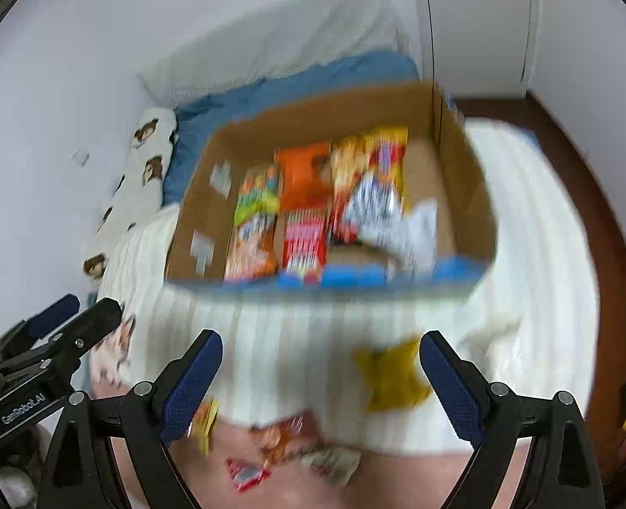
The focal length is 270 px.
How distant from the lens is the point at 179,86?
139.2 cm

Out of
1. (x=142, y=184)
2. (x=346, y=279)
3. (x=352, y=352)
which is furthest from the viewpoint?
(x=142, y=184)

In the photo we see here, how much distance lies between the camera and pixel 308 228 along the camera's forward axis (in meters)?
0.376

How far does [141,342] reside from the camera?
0.402 metres

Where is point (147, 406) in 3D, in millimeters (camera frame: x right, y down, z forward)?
(-51, 46, 59)

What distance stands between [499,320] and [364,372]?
0.174 m

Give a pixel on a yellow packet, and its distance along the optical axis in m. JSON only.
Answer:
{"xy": [393, 375], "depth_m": 0.269}

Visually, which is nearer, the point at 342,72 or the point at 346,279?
the point at 346,279

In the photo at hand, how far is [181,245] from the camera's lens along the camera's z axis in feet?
1.113

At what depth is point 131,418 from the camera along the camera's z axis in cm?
5.2

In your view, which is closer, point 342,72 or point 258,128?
point 258,128

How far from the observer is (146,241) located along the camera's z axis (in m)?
0.491

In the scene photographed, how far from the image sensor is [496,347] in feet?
0.773

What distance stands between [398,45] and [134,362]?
6.488ft

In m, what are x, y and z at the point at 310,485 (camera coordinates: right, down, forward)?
(-0.006, 0.306, 0.251)

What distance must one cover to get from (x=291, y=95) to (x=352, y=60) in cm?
44.6

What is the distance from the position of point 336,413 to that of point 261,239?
25.5 centimetres

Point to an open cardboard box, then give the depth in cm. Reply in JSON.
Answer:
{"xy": [469, 191], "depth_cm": 24.7}

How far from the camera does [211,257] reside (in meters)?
0.391
